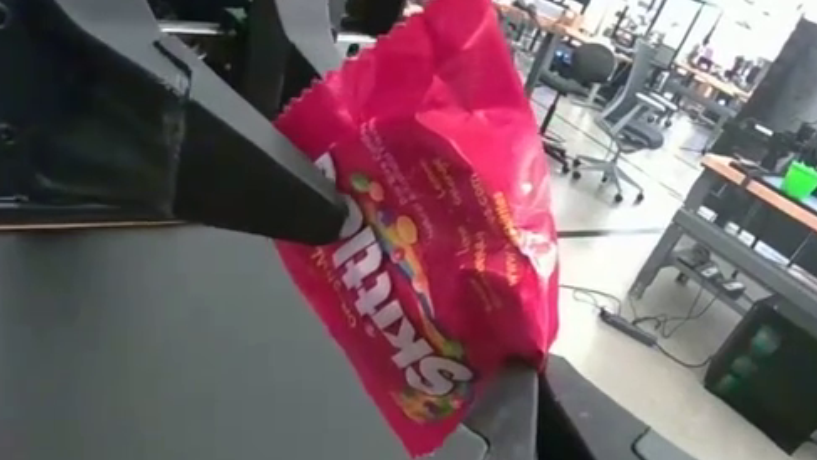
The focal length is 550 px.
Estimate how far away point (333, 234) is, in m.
0.114
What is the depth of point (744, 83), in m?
4.407
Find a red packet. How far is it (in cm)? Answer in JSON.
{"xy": [428, 289], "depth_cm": 11.2}
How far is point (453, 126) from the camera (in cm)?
10.4
